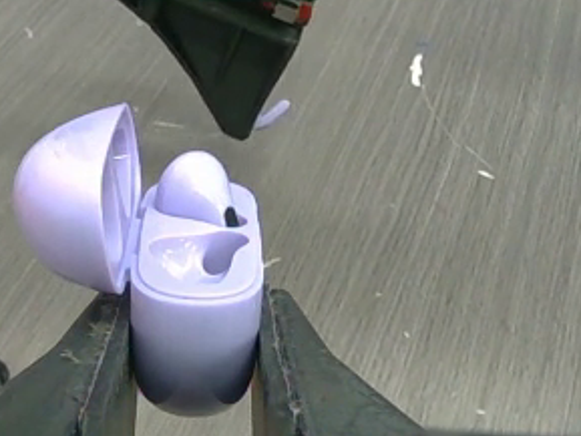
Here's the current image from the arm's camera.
deeper object, the surface at column 65, row 320 vs the surface at column 423, row 159: the surface at column 423, row 159
true distance the surface at column 294, row 87 to the surface at column 485, row 99: 107mm
range to the surface at column 216, row 328: 112mm
depth at the surface at column 131, row 340: 120mm
